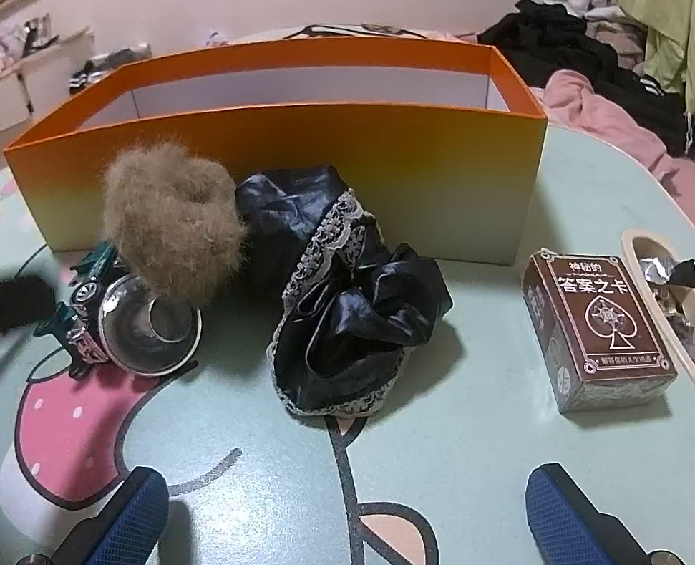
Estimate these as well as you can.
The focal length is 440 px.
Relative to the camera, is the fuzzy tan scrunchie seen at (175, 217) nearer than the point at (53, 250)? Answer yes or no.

Yes

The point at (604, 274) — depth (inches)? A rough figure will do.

6

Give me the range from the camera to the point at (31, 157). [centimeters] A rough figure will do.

16

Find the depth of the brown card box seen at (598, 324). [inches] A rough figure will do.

5

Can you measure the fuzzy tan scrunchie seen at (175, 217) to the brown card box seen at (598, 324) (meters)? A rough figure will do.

0.14

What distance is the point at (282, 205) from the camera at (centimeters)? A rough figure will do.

13

